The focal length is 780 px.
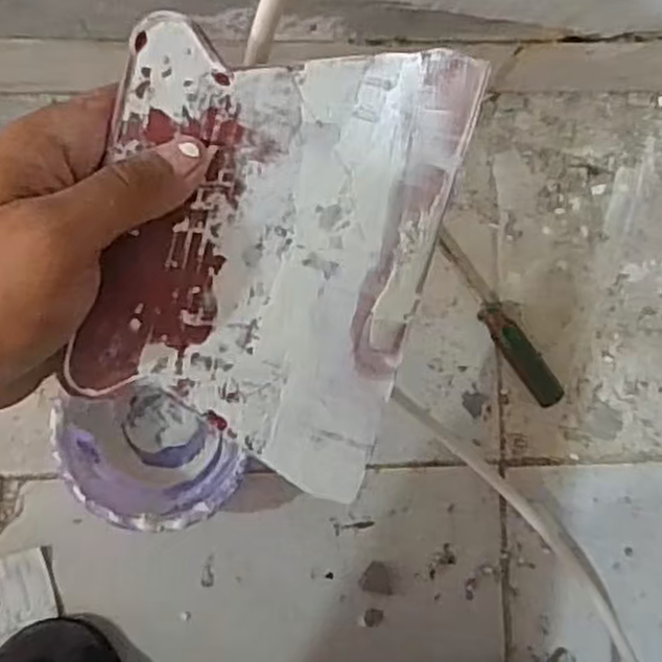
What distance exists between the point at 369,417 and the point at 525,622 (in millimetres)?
345

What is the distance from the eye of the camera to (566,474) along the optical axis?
58.2cm

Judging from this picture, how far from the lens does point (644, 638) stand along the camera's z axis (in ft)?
1.883

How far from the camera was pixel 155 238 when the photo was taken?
0.279m

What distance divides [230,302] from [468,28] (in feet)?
0.985

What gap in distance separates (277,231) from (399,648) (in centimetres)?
39.2

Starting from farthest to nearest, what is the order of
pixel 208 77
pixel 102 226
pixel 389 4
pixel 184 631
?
pixel 184 631 > pixel 389 4 > pixel 208 77 > pixel 102 226

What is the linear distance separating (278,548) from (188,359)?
1.008 ft

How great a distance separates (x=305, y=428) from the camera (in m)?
0.302

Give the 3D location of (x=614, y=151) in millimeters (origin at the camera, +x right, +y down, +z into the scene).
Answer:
(222, -140, 608)

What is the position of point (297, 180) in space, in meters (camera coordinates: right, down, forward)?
(-0.012, -0.055, 0.283)

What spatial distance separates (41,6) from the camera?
0.449m

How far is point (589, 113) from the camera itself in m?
0.610

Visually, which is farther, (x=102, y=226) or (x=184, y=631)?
(x=184, y=631)

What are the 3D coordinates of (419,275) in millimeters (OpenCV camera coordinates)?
(34, -21, 296)

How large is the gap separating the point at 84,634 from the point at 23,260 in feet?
1.253

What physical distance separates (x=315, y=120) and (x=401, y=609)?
1.322 ft

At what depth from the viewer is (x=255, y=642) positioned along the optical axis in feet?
1.813

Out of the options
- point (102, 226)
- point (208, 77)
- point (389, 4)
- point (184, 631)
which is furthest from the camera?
point (184, 631)

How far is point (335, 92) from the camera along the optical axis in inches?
10.95

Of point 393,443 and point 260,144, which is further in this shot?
point 393,443

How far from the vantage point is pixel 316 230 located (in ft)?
0.941

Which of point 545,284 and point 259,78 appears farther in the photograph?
point 545,284
